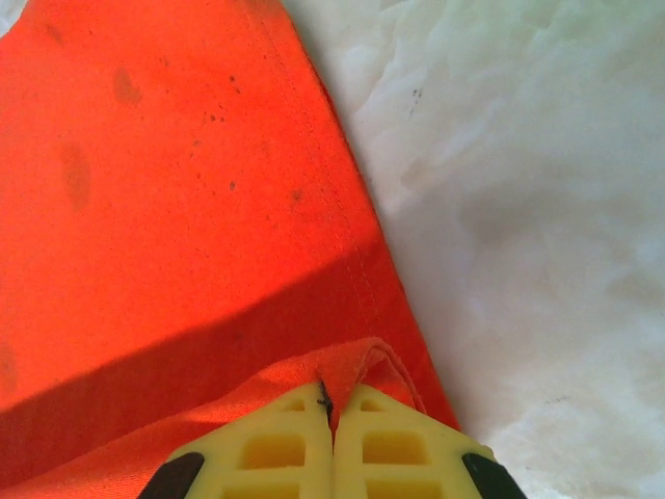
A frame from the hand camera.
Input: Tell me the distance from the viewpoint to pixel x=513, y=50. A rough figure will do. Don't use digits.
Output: one hundred thirty-eight millimetres
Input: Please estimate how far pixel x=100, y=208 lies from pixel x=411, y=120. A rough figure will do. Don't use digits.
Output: one hundred eighty-five millimetres
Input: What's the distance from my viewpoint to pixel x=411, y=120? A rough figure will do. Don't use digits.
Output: one hundred fifty-three millimetres
